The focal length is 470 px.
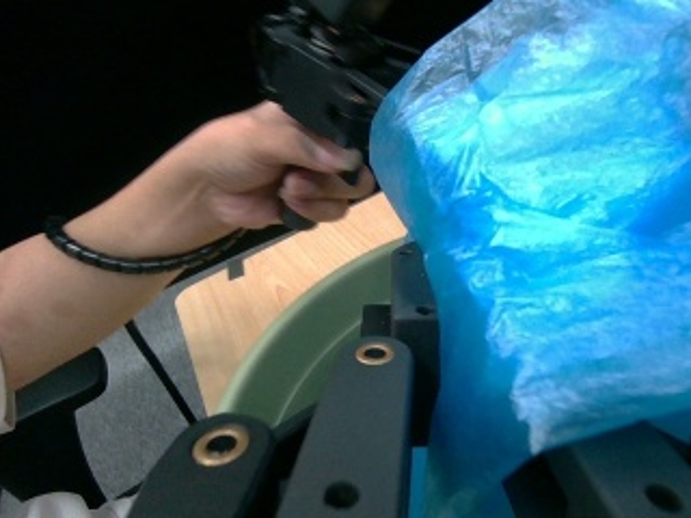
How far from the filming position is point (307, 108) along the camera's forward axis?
21.3cm

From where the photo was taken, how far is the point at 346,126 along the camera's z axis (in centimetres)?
20.6

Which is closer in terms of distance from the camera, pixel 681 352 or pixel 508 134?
pixel 681 352

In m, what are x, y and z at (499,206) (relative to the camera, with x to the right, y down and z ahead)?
(0.029, -0.010, 0.085)

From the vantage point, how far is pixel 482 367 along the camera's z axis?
0.068 m

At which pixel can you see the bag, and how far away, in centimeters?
(622,249), 7.0 centimeters

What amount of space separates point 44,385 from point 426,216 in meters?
0.578

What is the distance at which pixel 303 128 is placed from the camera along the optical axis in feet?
0.748

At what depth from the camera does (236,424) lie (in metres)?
0.064

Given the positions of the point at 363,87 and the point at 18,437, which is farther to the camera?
the point at 18,437

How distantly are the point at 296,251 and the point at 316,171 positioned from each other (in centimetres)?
40.6

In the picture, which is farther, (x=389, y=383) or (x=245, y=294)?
(x=245, y=294)

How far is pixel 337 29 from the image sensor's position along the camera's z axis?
21.9 cm

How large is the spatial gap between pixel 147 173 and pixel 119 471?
49.43 inches

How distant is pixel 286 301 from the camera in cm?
57.0

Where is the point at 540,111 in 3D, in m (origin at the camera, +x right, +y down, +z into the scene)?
(0.039, -0.029, 0.090)

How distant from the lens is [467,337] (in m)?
0.075
